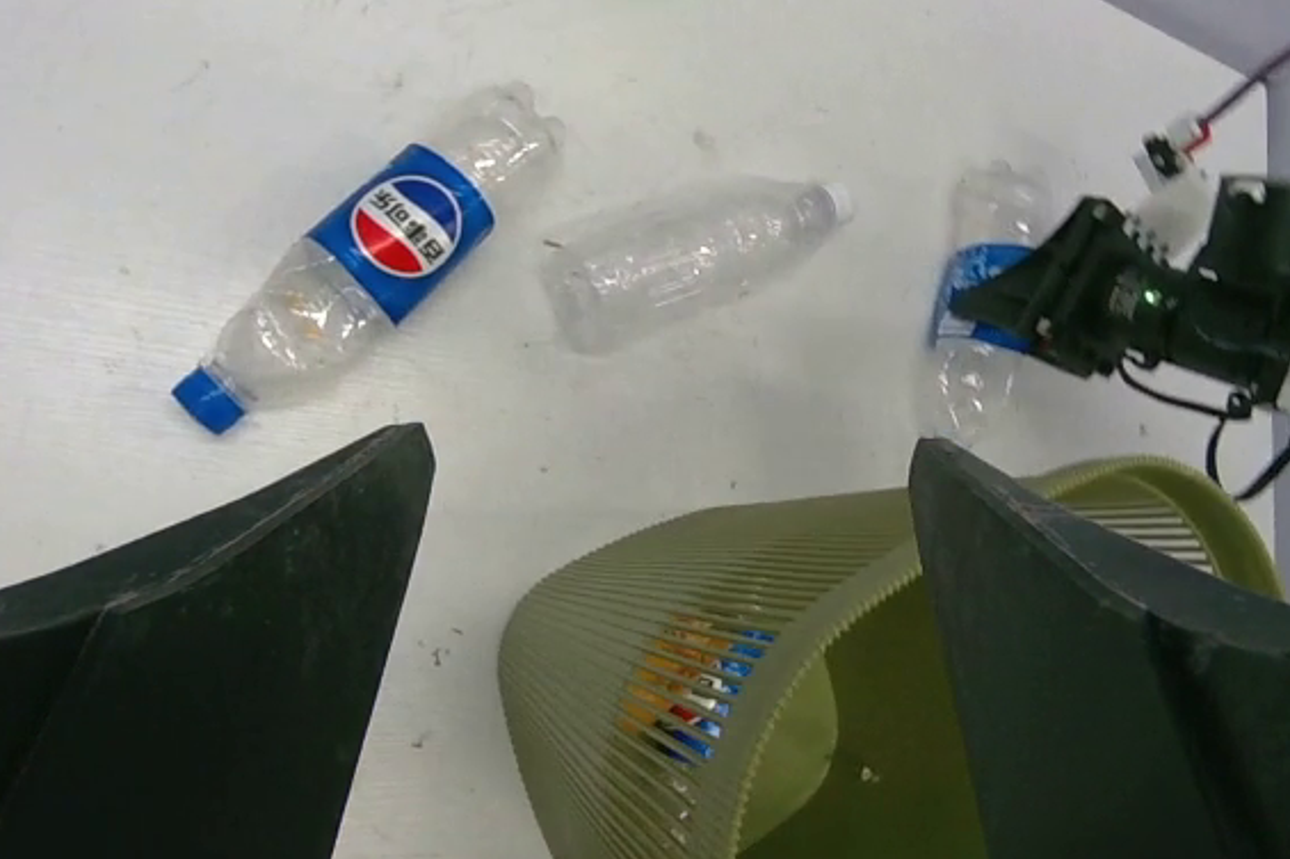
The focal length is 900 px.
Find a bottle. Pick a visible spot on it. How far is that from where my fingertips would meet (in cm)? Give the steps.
Where the fingertips would meet: pixel (666, 452), depth ≈ 14.9 cm
Bottle: pixel (373, 259), depth ≈ 42.9 cm
Ahead = object depth - fingertip depth = 42.9 - 14.9 = 28.0 cm
Right of the fingertips ≈ -15.0 cm
Down from the fingertips ≈ -6.0 cm
Straight-line distance = √(ahead² + right² + down²) = √(28.0² + (-15.0)² + (-6.0)²) = 32.3 cm
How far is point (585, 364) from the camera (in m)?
0.528
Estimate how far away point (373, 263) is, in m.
0.429
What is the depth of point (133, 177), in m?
0.433
